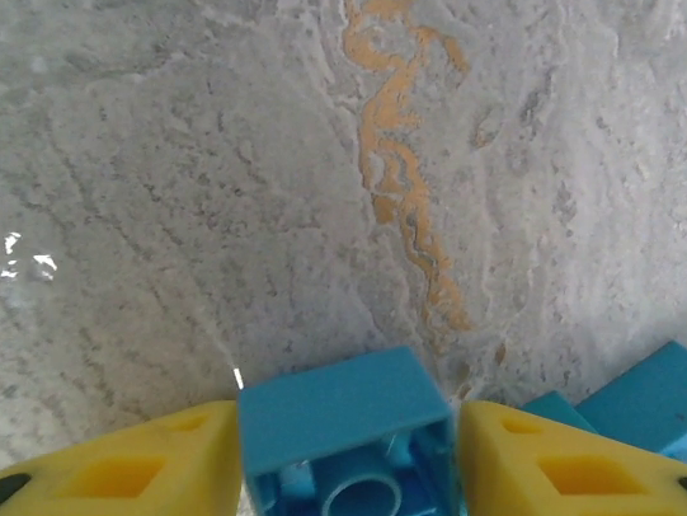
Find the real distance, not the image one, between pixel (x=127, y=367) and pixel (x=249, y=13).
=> roughly 6.0 cm
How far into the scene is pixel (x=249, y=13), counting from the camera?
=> roughly 6.9 cm
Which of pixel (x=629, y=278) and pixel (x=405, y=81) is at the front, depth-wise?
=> pixel (x=405, y=81)
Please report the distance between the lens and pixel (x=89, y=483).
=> roughly 6.9 cm
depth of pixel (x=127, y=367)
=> roughly 8.5 cm
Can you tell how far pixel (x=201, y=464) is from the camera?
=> roughly 7.2 cm
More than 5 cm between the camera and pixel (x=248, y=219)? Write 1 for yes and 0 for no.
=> 1
